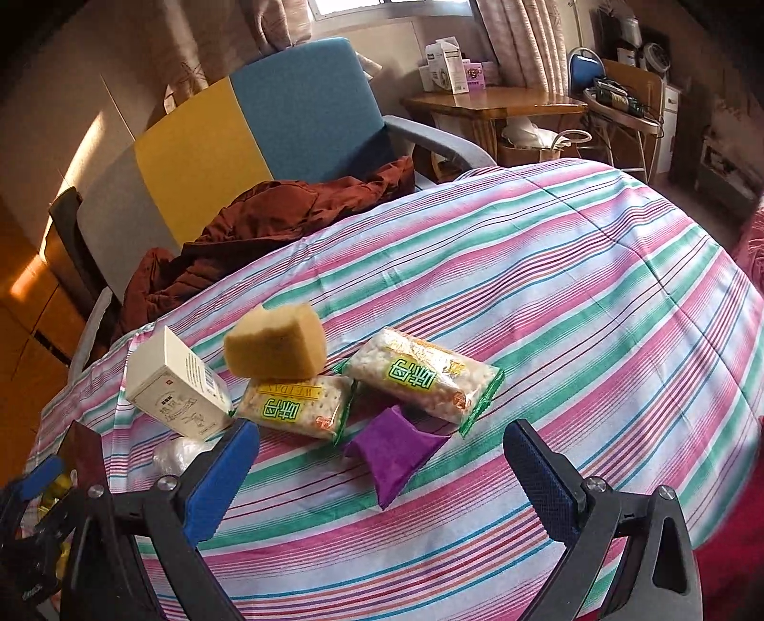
Prompt: The dark red cloth near <271, 214> is the goal: which vertical direction on screen gets the foam block near <282, 341> there? Format: JSON
Response: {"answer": "up"}

Prompt: How do I get the box near <168, 380> to the location of the foam block near <282, 341>? Answer in camera directions: left/right, up/down, forward/back. Report lengths in centimeters. Count right and up and forward as positive. Format: JSON
Response: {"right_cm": 8.2, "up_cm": 2.8, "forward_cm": 3.7}

Prompt: Looking at the dark red cloth near <271, 214>, would the foam block near <282, 341> have to come closer to the camera or go farther from it to end up there? Format: JSON
Response: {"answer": "farther"}

Prompt: Suppose the fingers open to 4 centimetres. Is the foam block near <282, 341> too wide to slip between them? Format: JSON
Response: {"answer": true}

